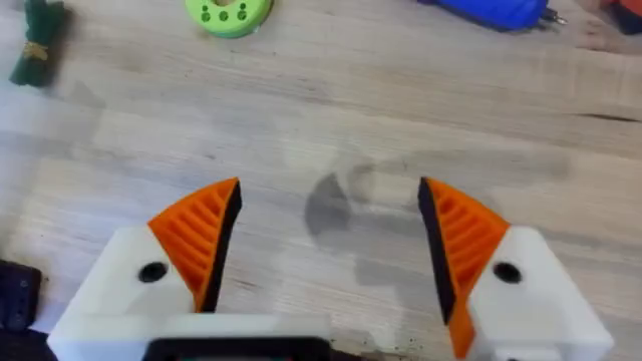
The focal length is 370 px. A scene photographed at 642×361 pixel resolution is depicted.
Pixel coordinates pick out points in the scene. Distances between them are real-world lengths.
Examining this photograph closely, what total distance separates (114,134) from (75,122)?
5.1 cm

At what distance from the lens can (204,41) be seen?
391mm

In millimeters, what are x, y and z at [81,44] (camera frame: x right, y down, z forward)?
(-274, -147, 412)

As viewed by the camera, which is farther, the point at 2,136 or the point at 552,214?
the point at 2,136

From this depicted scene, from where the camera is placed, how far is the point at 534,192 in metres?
0.35

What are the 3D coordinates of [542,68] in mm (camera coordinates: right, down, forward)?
(202, -100, 342)

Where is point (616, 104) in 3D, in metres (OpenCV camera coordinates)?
(0.265, -0.064, 0.334)

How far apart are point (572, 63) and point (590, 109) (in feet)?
0.15

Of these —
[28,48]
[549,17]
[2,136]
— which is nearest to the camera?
[549,17]

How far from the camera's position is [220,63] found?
1.275 feet

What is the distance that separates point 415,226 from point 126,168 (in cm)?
31.9

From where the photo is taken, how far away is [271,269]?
15.23 inches

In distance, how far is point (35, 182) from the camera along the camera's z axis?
0.43m

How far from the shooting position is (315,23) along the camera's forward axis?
0.37 meters

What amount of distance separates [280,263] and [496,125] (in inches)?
10.02

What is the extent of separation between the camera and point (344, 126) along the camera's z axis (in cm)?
37.1

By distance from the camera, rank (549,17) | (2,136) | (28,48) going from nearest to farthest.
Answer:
1. (549,17)
2. (28,48)
3. (2,136)

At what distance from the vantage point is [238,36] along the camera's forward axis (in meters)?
0.38

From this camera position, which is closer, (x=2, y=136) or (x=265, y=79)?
(x=265, y=79)

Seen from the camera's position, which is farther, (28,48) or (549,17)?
(28,48)

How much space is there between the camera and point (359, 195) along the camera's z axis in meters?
0.37

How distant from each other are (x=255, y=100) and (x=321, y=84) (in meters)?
0.07

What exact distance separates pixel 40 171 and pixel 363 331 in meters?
0.41
